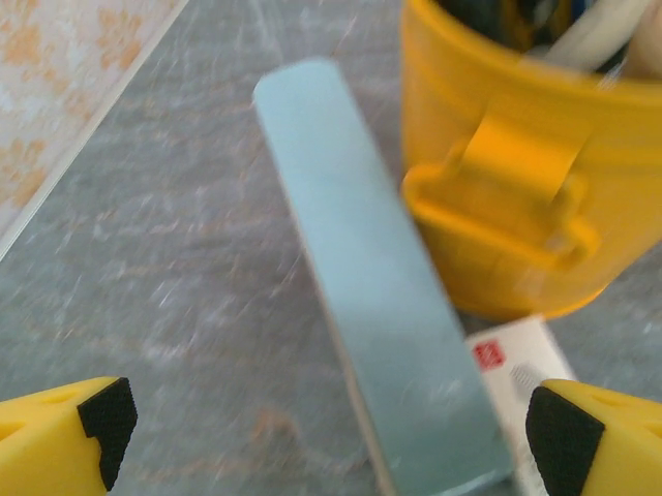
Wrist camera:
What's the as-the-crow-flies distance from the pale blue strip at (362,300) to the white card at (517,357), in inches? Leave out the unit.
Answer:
2.5
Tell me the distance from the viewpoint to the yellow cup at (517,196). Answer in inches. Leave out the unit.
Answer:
3.4
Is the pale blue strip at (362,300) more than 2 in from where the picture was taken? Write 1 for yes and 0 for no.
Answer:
1
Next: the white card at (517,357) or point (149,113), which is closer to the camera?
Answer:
white card at (517,357)
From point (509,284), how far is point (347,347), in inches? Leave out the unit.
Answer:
2.3
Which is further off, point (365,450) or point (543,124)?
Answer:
point (365,450)
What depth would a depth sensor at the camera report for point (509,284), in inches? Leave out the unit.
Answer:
5.1
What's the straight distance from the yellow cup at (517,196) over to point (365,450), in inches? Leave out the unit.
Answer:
4.2
